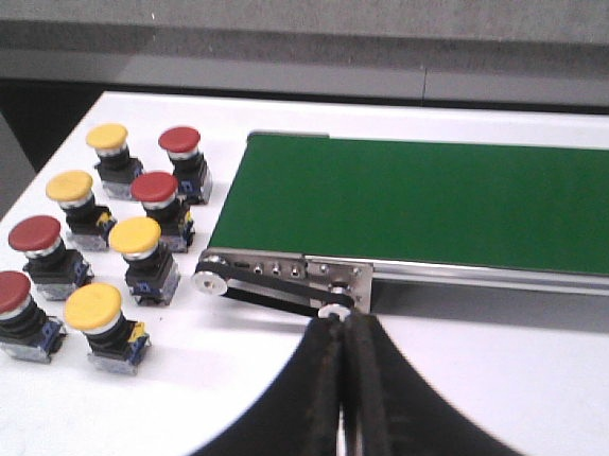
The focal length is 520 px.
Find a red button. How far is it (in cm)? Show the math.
Position in the image: (36, 233)
Edges: (10, 233), (58, 233)
Span in pixels = 58 - 10 = 48 px
Physical span ~ 3.7 cm
Depth = focal length * physical span / span in pixels = 520 * 3.7 / 48 = 40.1 cm
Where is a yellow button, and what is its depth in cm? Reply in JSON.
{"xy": [92, 307], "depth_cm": 35.6}
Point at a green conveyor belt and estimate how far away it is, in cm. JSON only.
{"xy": [550, 209], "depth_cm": 41.4}
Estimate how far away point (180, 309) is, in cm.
44.2
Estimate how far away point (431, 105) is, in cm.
64.6
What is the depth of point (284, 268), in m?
0.39
